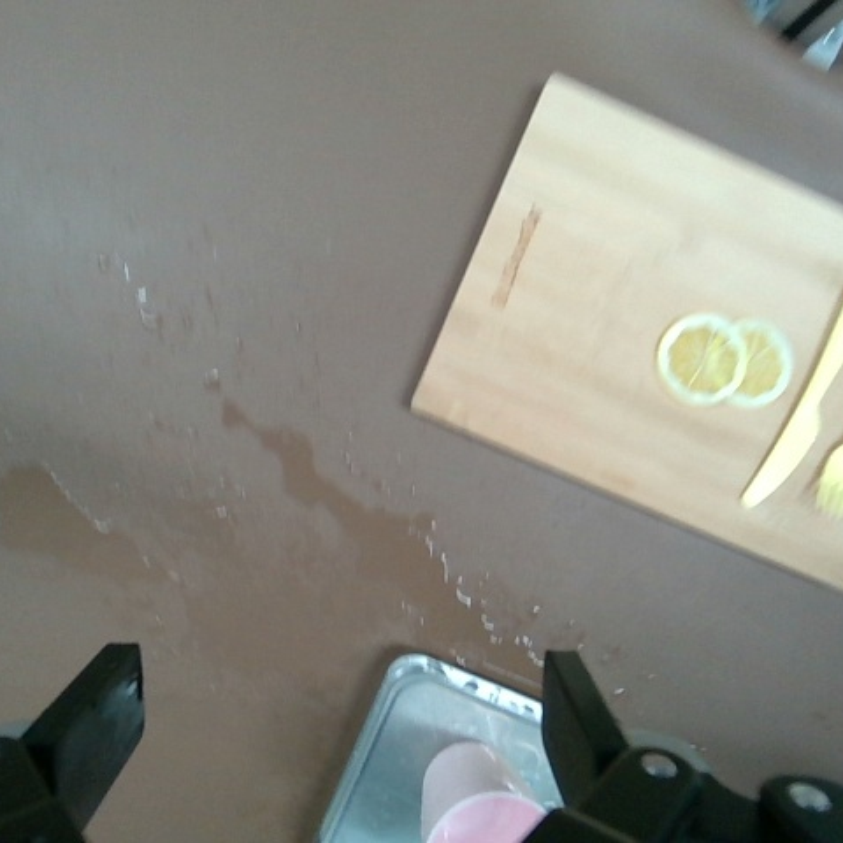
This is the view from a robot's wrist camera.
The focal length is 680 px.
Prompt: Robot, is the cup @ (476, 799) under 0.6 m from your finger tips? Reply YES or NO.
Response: YES

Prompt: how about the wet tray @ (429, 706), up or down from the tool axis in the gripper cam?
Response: down

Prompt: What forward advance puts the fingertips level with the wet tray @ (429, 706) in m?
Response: 0.252

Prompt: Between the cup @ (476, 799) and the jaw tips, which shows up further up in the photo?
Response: the jaw tips

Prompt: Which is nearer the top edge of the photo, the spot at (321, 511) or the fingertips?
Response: the spot at (321, 511)

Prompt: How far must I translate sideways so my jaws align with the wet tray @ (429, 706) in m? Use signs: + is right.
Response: 0.037

